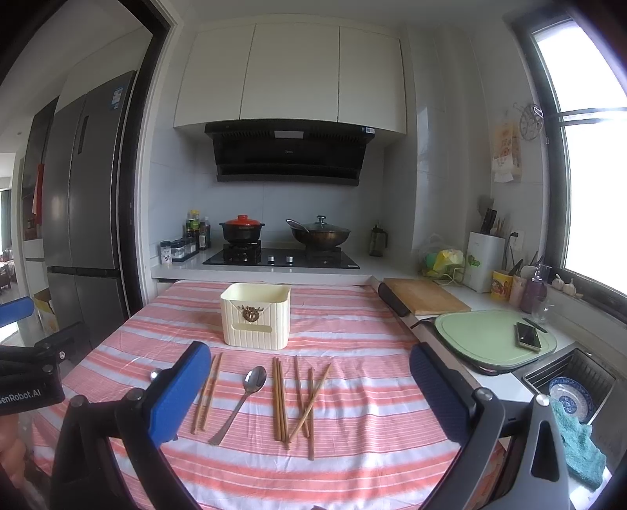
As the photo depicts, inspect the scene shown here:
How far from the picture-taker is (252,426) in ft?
1.05

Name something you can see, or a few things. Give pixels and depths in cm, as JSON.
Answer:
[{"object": "green board", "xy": [490, 337], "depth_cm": 45.3}, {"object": "cream utensil holder", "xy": [256, 316], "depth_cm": 52.0}, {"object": "hob", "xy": [280, 257], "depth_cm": 123.8}, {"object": "wok", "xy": [319, 234], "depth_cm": 113.5}, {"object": "red lid", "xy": [242, 221], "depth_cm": 119.0}, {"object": "wooden board", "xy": [425, 300], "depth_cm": 68.3}]

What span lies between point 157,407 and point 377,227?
1.47 metres

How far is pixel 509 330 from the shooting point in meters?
0.48

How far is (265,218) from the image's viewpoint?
4.868 feet

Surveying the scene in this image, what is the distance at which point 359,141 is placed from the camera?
1151mm

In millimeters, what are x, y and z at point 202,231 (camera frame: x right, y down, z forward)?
(-656, -243, 1360)

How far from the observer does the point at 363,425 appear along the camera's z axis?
32.9cm

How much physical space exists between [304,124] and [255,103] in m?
0.27

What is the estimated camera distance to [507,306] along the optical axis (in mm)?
672

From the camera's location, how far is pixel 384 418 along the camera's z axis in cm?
34.2

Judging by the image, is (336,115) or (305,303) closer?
(305,303)

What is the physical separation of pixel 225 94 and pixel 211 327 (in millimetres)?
1115

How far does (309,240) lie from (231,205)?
0.63m

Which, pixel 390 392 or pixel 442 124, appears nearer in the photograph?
pixel 390 392

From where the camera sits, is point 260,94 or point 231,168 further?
point 231,168

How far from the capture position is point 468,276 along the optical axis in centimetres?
88.7

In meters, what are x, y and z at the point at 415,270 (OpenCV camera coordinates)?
(0.519, -0.002, 1.103)
